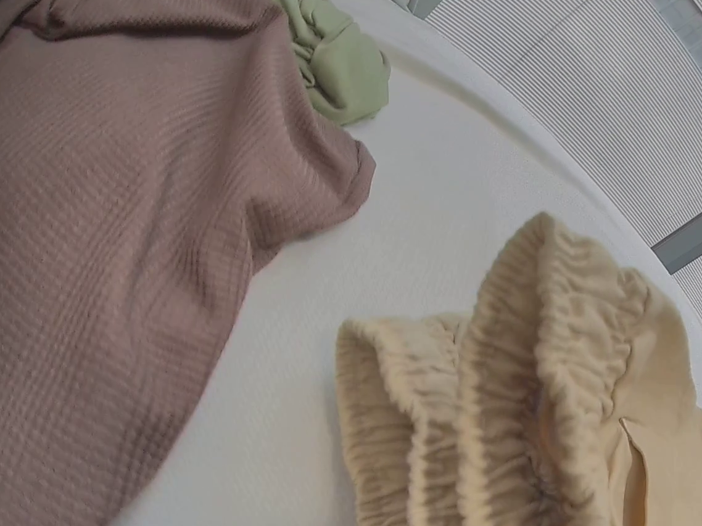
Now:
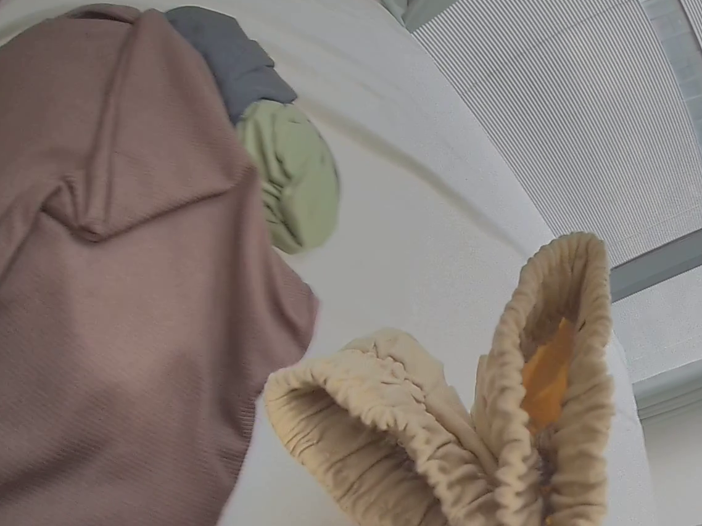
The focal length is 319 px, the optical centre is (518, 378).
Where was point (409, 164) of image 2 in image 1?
[458, 97]
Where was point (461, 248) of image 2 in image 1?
[535, 177]
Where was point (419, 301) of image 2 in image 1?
[506, 207]
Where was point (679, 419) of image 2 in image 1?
out of view
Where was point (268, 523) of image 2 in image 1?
[264, 512]
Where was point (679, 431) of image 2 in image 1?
out of view
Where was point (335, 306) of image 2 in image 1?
[398, 184]
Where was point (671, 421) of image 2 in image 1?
out of view
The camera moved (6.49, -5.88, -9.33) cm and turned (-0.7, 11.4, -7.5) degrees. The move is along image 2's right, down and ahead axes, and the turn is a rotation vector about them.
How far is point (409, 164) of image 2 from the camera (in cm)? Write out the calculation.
Same point in image 1: (458, 97)
Lens distortion: too large to triangulate
Depth ≈ 37.9 cm
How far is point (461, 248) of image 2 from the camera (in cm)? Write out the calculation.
Same point in image 1: (535, 177)
Lens distortion: too large to triangulate
Depth ≈ 43.7 cm
